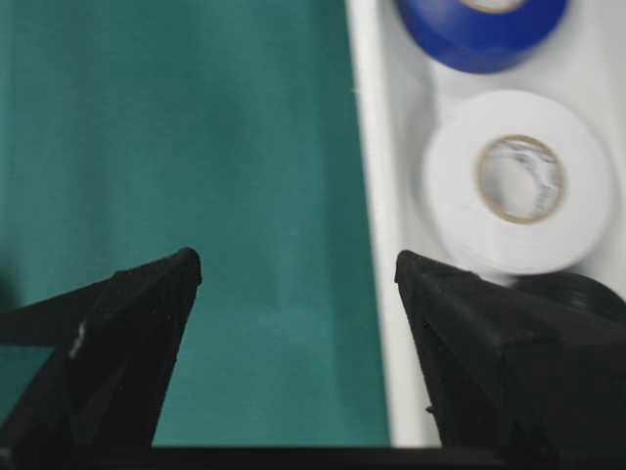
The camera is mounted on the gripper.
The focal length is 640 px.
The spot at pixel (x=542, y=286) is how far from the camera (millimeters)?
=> 245 millimeters
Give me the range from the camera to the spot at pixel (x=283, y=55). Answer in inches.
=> 11.0 inches
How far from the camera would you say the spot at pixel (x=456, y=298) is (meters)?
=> 0.118 meters
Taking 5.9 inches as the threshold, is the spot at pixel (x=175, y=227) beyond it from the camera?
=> yep
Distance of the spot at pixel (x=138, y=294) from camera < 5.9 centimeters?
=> nope
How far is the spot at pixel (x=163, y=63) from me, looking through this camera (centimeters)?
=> 27.4 centimeters
